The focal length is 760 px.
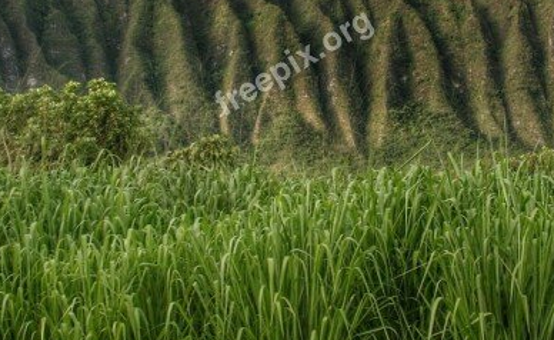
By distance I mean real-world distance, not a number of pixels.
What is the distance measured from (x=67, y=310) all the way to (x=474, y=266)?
2191 millimetres

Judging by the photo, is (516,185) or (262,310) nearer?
(262,310)

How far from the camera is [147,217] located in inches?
222

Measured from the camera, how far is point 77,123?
1027 inches

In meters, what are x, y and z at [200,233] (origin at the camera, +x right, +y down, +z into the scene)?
(-0.45, 0.37, 4.59)

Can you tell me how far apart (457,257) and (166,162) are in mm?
3686

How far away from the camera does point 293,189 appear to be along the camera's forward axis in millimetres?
5681

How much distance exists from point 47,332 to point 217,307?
3.85 ft

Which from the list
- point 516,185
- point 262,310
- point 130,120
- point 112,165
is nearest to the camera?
point 262,310

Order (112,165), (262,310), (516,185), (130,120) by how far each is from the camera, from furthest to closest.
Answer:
(130,120) → (112,165) → (516,185) → (262,310)

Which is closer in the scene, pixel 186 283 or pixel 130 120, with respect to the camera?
pixel 186 283

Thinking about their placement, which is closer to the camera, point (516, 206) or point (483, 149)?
point (516, 206)

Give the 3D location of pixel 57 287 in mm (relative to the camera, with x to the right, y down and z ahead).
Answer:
(-1248, 669, 4540)

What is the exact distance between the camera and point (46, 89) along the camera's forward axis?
1165 inches

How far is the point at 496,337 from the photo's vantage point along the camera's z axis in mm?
3903

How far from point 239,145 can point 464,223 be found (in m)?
3.68

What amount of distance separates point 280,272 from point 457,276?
942 millimetres

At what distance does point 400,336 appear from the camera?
4.43 meters

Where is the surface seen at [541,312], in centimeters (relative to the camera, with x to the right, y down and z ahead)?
(139, 74, 396)

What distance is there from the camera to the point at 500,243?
4.13 metres

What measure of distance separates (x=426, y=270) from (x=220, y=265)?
1137 mm

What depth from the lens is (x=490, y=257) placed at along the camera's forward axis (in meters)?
3.99

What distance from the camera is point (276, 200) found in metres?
4.74
